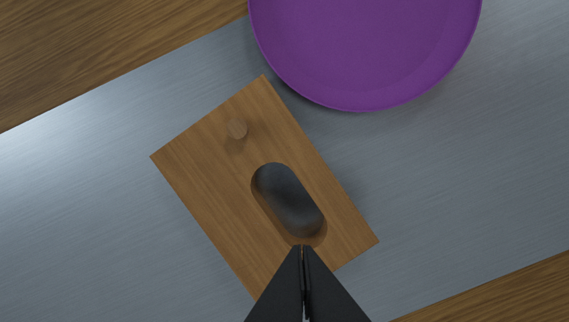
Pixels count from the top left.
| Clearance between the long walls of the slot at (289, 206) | 1.1 inches |
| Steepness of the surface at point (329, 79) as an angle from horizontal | 0 degrees |
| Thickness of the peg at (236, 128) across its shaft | 0.5 inches |
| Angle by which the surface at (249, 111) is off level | 0 degrees |
